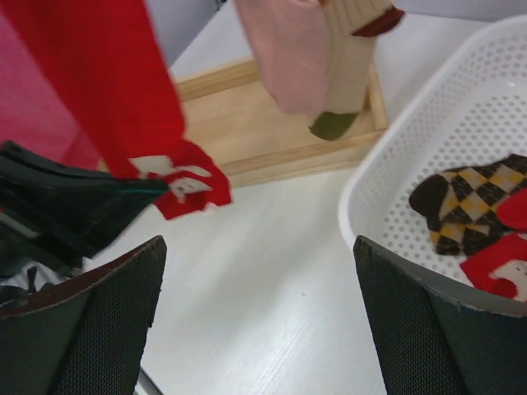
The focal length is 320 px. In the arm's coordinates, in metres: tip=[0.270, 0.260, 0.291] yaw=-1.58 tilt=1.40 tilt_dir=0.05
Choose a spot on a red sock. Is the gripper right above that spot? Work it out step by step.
Red sock: pixel (496, 271)
Going straight down, the gripper lands at: (341, 326)
Offset right in the picture ≈ 0.165 m
Offset up in the picture ≈ 0.038 m
Picture right, in the arm's axes = (cos(yaw), sin(yaw)) = (cos(-1.58), sin(-1.58)) = (-0.009, -1.000)
Picture up, in the arm's axes = (-sin(yaw), cos(yaw)) = (1.000, -0.009)
Move = offset right * picture right + offset up * picture up = 0.165 * (-0.009, -1.000) + 0.038 * (1.000, -0.009) = (0.037, -0.165) m
New position = tip + move = (0.270, 0.260) + (0.037, -0.165) = (0.307, 0.095) m
Length of the move = sqrt(0.037^2 + (-0.165)^2) = 0.169 m
Lined up (within 0.02 m)? 0.169 >= 0.02, so no
